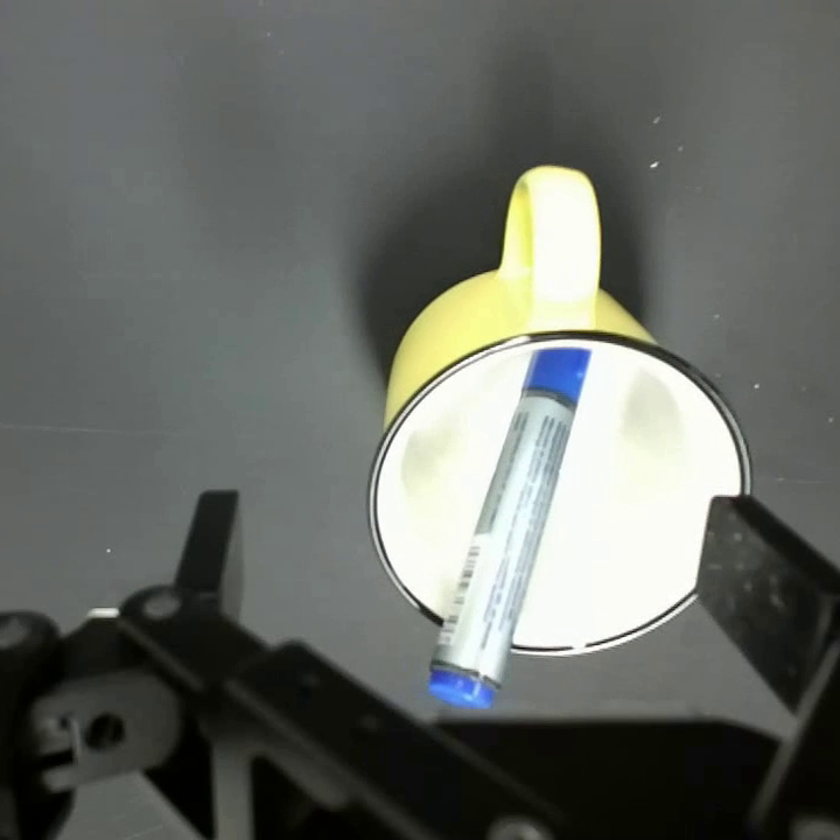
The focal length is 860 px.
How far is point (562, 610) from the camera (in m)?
0.23
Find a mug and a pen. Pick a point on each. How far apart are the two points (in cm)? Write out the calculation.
Mug: pixel (459, 330), depth: about 23.5 cm
Pen: pixel (516, 522), depth: about 21.7 cm
Difference across the image: about 5.2 cm
Depth difference = 23.5 - 21.7 = 1.8 cm
Straight-line distance = sqrt(difference across the image^2 + depth difference^2) = sqrt(5.2^2 + 1.8^2) = 5.5 cm
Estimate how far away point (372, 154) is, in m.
0.28
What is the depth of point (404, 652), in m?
0.36
